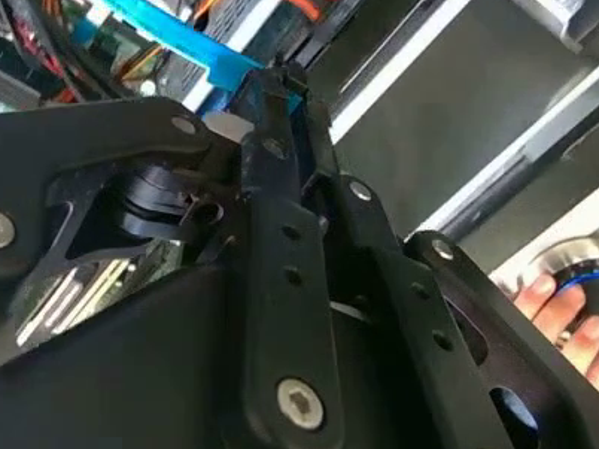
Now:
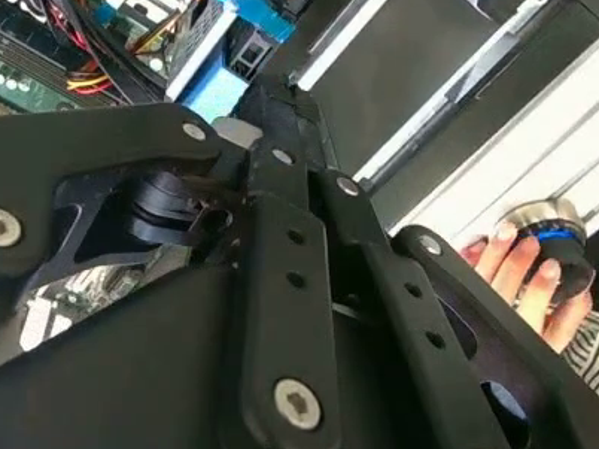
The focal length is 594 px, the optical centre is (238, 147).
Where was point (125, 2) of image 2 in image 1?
[111, 15]
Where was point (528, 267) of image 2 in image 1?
[570, 320]
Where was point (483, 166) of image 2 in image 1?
hidden
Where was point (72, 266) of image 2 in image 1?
on the gripper
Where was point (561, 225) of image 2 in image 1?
out of view
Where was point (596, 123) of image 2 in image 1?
out of view
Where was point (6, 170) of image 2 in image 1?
on the gripper
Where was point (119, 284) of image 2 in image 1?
hidden
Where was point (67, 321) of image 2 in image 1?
hidden
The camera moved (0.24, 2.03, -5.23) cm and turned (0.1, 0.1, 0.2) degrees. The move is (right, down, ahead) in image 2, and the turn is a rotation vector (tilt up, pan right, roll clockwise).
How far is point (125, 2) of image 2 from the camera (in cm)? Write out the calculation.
In image 1: (111, 15)
Lens distortion: small
Without the rotation = (111, 15) rotated by (-0.1, -0.1, -0.2) degrees = (110, 16)
Parallax in x = 110 − 125 = -15 px
Pixels from centre = 110 − 238 = -128 px
Depth = (focal length × move right − pixels from centre × move ahead) ÷ parallax = (594 × 0.24 − (-128) × (-5.23)) ÷ (-15) = (142.56 − 669.44) ÷ (-15) = -526.88 ÷ (-15) = 35.1 cm
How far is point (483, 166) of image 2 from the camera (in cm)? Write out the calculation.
In image 1: hidden, so can't triangulate
Estimated depth ≈ 44.3 cm
